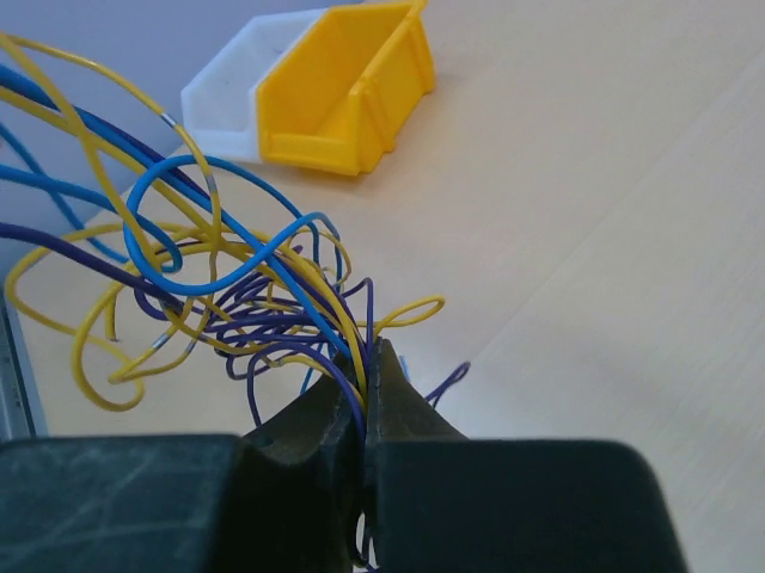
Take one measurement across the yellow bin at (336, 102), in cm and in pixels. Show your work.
Physical size ≈ 17.4 cm
Edge pixels: (255, 97), (434, 83)
Apparent size = sqrt((434 - 255)^2 + (97 - 83)^2) = 180 px
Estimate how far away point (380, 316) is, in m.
0.341
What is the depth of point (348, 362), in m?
0.119
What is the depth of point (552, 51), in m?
0.450
